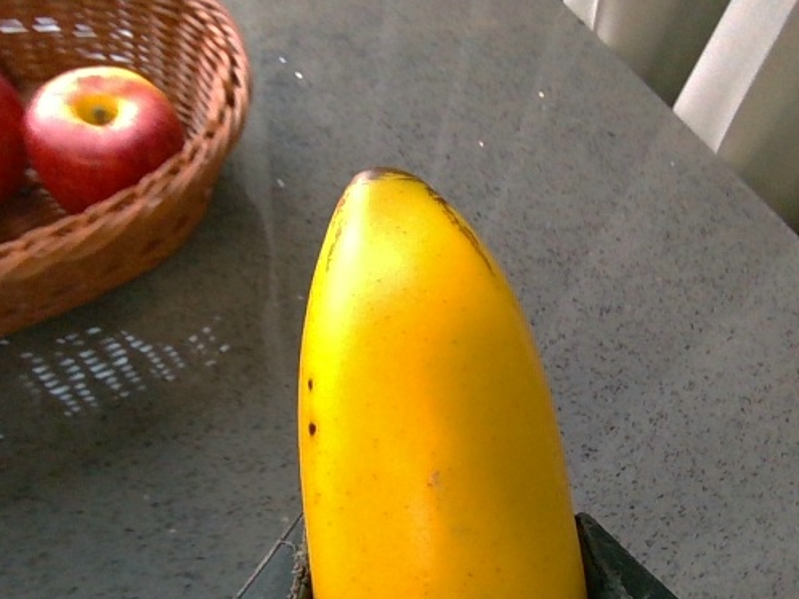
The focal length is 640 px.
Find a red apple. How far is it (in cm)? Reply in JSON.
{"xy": [100, 126], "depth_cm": 28.5}
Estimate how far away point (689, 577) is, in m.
0.288
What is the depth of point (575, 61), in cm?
47.5
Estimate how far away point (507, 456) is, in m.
0.076
